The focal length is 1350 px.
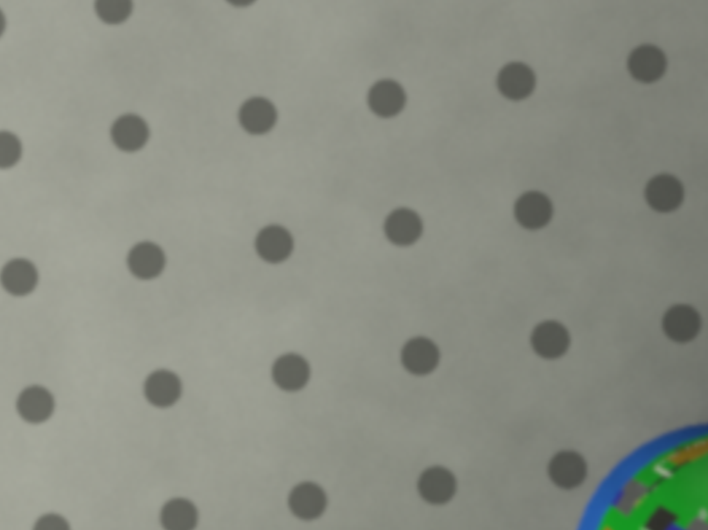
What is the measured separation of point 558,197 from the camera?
0.295 m

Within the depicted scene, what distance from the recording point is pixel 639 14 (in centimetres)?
29.6

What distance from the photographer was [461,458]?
29.4cm

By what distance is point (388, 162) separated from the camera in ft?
0.962

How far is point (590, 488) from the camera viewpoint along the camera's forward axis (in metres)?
0.295
